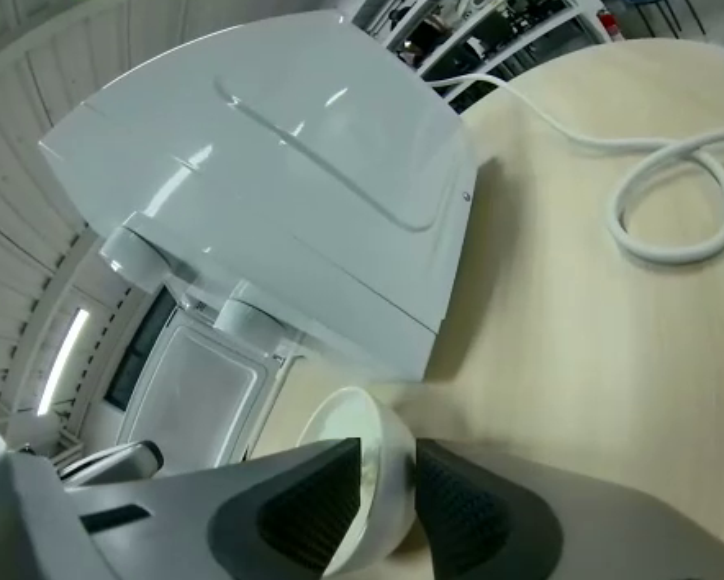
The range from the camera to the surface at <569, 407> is 3 in.
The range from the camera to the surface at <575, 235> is 5 in.
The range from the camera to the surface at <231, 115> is 5 in.
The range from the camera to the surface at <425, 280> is 6 in.
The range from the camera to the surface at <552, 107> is 8 in.
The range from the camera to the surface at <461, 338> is 6 in.
